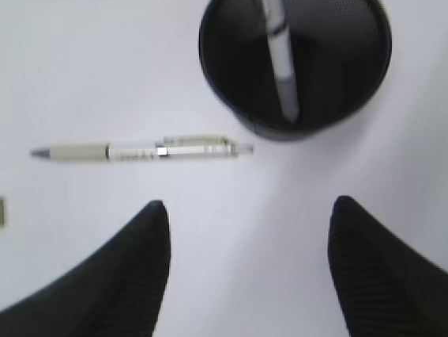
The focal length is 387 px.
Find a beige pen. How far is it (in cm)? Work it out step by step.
Position in the image: (142, 152)
Endpoints: (30, 153), (251, 144)
Span in pixels = sqrt((251 - 30)^2 + (153 - 144)^2) = 221 px
True span ≈ 14.7 cm
Distance = focal length * true span / span in pixels = 387 * 14.7 / 221 = 25.7 cm
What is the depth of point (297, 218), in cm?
25.4
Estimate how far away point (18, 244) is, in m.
0.260
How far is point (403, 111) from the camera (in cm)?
25.3
